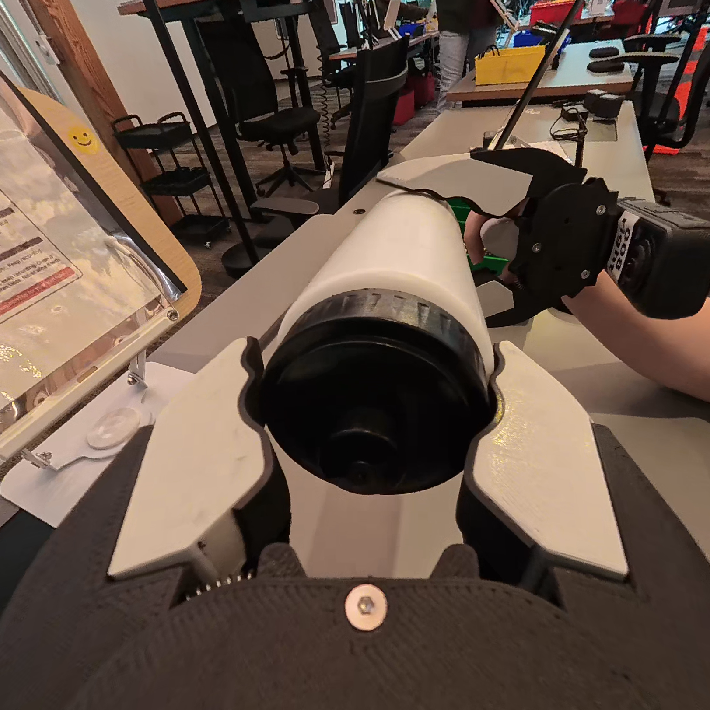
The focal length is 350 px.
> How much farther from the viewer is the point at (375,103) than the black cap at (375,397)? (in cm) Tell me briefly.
By about 101.2 centimetres.
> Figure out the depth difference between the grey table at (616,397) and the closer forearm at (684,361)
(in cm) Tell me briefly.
Depth difference is 7.1 centimetres.
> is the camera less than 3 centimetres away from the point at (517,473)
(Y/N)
N
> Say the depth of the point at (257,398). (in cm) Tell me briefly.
Depth: 10.3 centimetres.
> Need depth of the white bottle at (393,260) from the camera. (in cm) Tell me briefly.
About 10.9 centimetres.
